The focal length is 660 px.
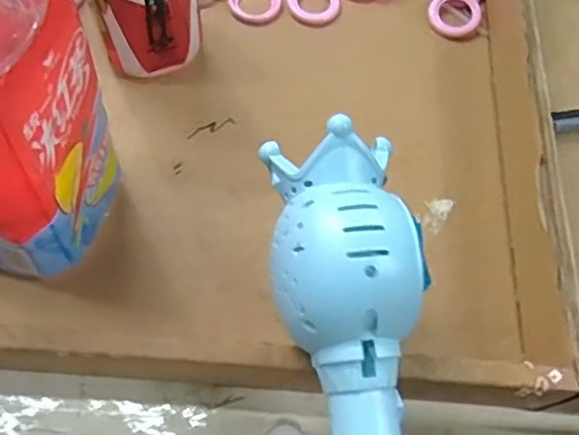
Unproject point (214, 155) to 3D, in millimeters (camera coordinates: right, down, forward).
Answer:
(-48, -39, 418)

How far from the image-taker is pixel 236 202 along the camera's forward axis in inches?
15.74

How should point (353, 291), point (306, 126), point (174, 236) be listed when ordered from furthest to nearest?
point (306, 126) > point (174, 236) > point (353, 291)

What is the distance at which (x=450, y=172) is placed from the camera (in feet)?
1.404

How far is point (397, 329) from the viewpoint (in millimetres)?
280

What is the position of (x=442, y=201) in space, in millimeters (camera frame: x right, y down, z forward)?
(96, -10, 416)

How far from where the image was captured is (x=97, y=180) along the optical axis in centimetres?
35.1

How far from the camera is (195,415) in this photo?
13.94 inches

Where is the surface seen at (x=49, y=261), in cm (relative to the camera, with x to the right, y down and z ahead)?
(-12.6, 2.3, 34.2)

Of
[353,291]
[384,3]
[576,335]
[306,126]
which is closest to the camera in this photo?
[353,291]

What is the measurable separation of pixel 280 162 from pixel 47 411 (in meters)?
0.181

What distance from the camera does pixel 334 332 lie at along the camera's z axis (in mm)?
274

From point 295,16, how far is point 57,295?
25.3cm

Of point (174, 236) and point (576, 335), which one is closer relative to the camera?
point (576, 335)

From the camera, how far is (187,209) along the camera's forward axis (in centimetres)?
39.8

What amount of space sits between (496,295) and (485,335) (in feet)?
0.086

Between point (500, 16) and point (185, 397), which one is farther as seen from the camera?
point (500, 16)

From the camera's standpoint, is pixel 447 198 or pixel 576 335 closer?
pixel 576 335

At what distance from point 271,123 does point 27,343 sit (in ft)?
0.685

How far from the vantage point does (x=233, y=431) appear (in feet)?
1.157

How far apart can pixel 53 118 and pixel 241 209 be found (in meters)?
0.143

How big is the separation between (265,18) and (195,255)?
19.0cm

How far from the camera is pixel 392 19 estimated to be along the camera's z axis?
0.477 m
